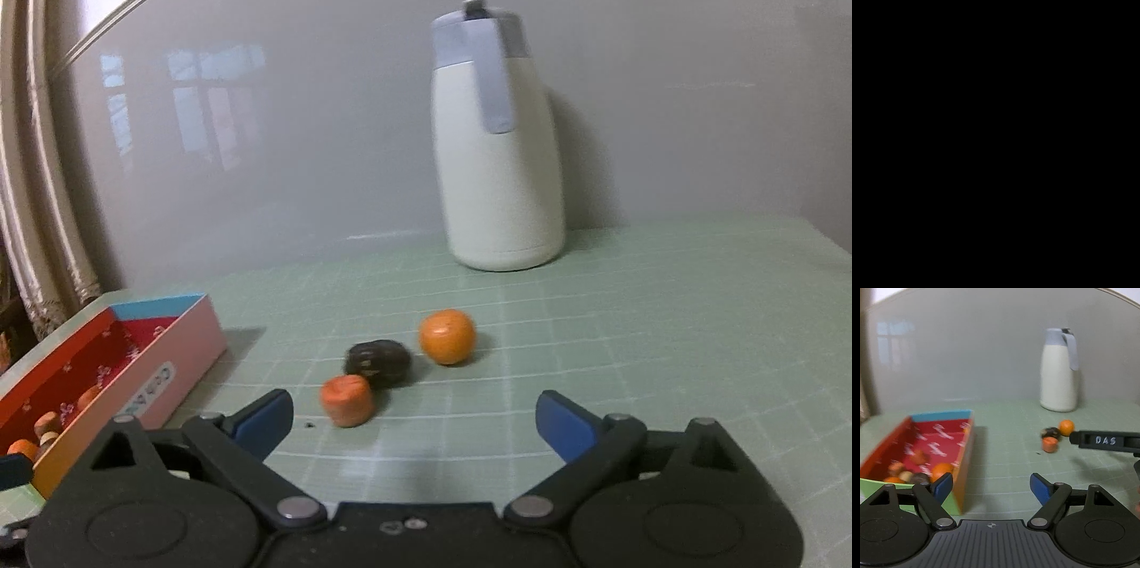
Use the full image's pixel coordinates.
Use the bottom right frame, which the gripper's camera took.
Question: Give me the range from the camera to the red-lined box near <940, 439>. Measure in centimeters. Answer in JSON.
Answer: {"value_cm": 35.6}

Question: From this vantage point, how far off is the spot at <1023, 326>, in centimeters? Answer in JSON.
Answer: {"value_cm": 47.9}

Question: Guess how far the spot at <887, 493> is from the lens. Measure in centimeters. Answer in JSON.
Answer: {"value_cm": 7.4}

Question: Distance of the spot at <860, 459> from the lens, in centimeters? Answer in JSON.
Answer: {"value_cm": 27.6}

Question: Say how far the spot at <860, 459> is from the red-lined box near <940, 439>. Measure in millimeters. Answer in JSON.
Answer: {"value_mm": 221}

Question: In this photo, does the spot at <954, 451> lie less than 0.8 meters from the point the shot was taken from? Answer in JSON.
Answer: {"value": true}

